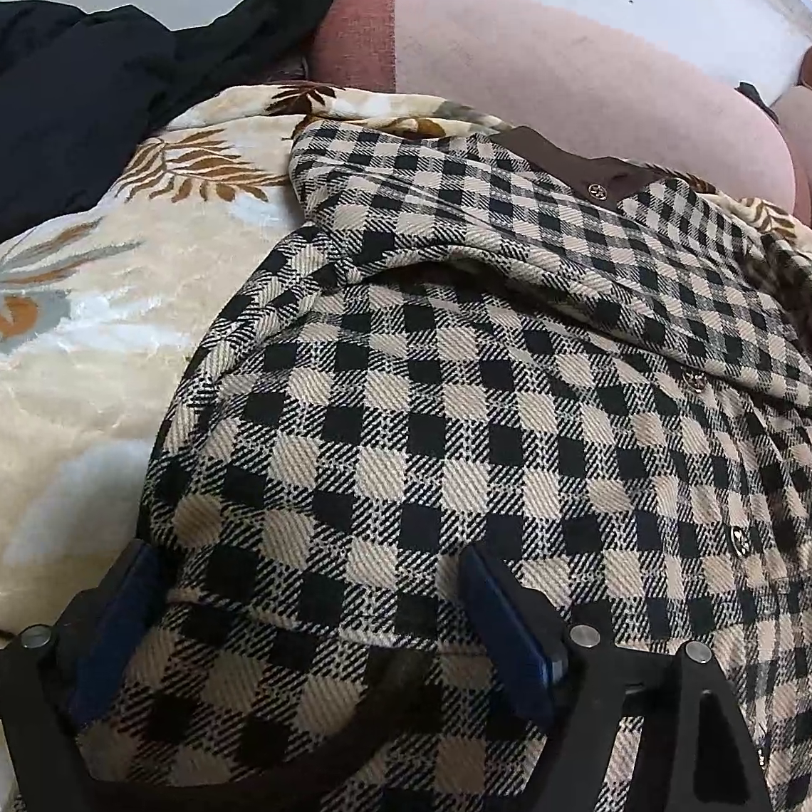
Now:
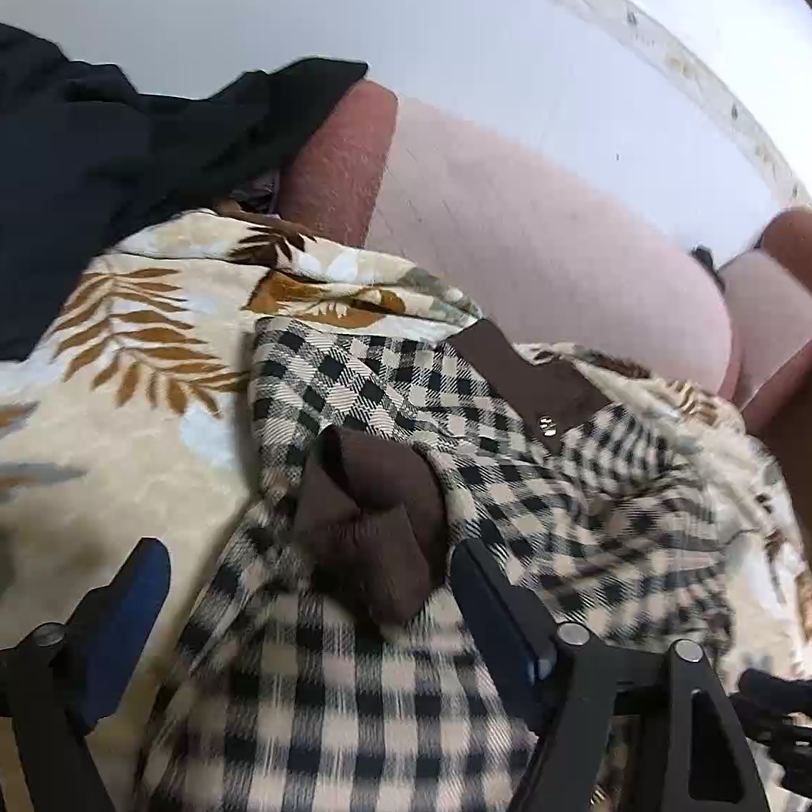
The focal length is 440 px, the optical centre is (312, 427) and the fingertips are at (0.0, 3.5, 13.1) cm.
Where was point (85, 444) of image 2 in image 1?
[144, 229]
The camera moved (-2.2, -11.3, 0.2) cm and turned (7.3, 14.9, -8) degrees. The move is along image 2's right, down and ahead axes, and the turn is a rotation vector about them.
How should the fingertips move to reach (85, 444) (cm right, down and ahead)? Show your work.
Match in image 1: (144, 229)
Lens distortion: too large to triangulate
Depth by eye ≈ 20.5 cm
Right of the camera ≈ -11.7 cm
Down from the camera ≈ 0.9 cm
From the fingertips = (right, down, depth) − fingertips = (-11.7, 0.9, 20.5) − (0.0, 3.5, 13.1) = (-11.7, -2.6, 7.4) cm
Between the fingers? no
